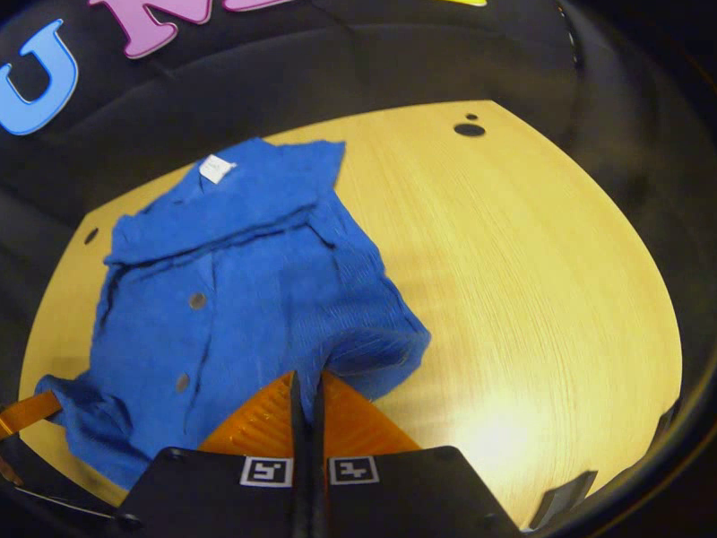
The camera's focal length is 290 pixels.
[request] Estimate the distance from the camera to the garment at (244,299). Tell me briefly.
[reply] The garment at (244,299) sits 29.1 cm from the camera.
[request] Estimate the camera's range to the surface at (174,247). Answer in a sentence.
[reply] The range from the camera to the surface at (174,247) is 34.7 cm.
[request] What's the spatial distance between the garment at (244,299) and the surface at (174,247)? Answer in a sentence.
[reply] A straight line from the garment at (244,299) to the surface at (174,247) would be 16.6 cm long.
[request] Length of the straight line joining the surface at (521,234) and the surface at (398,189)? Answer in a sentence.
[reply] The straight-line distance between the surface at (521,234) and the surface at (398,189) is 16.8 cm.
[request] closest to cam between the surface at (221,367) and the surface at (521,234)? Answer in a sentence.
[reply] In this photo, of the surface at (221,367) and the surface at (521,234), the one closer to the camera is the surface at (221,367).
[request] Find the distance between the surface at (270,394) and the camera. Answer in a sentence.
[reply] From the lens, the surface at (270,394) is about 12.0 cm away.
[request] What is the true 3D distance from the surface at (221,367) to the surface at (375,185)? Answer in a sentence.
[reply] A straight line from the surface at (221,367) to the surface at (375,185) would be 31.4 cm long.
